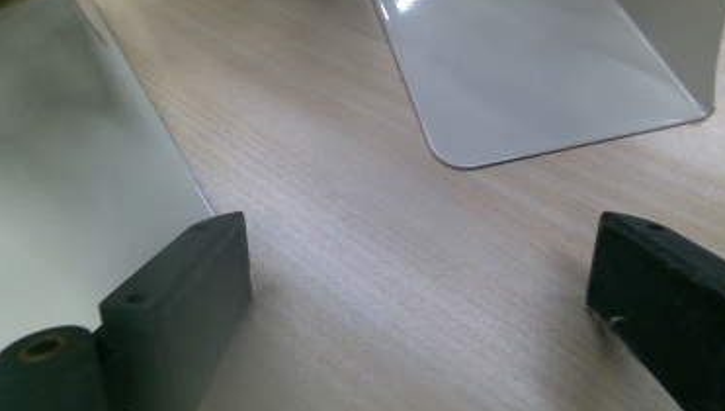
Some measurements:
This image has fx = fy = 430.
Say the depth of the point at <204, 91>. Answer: 13.7 cm.
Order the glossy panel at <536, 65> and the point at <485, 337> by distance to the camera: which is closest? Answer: The point at <485, 337>.
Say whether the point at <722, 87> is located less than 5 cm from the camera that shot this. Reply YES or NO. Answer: NO.
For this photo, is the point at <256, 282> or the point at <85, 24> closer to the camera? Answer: The point at <256, 282>.
